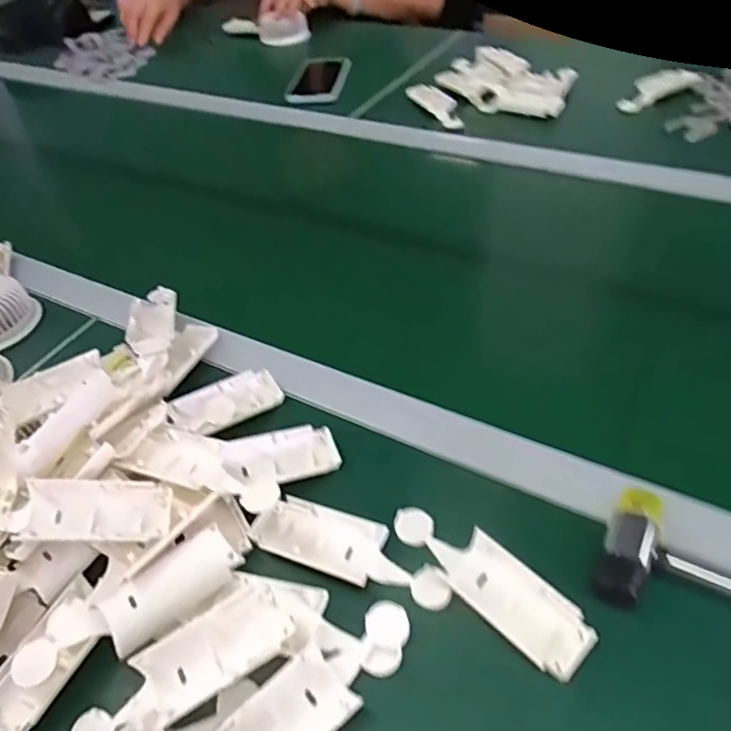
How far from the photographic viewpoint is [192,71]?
45.49 inches

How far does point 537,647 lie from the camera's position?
34.3 centimetres

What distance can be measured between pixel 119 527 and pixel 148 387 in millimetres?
124

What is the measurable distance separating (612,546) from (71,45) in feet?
4.222

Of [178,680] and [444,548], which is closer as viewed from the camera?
[178,680]

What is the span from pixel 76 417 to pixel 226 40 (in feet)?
3.437

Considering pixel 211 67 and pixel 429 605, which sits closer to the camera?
pixel 429 605

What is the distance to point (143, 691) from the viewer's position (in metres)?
0.344

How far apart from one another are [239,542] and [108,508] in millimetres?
86

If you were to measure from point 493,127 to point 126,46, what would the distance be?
0.748 meters

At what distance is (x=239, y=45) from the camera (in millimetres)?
1220

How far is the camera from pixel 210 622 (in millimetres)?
350

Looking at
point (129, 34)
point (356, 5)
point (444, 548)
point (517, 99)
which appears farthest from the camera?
point (356, 5)

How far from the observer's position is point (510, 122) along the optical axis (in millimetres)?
851

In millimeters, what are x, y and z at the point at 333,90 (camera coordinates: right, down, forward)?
(-50, -430, 964)

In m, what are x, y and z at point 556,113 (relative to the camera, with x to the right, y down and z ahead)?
(0.261, -0.344, 0.841)

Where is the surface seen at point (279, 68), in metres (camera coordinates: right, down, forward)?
(-0.168, -0.581, 1.205)

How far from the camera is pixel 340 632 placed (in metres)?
0.363

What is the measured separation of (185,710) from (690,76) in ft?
3.229

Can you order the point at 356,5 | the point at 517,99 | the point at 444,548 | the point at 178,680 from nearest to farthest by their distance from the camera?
the point at 178,680 < the point at 444,548 < the point at 517,99 < the point at 356,5

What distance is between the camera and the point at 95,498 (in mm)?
387

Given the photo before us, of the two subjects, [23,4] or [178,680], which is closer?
[178,680]

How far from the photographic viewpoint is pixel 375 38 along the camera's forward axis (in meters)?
1.224
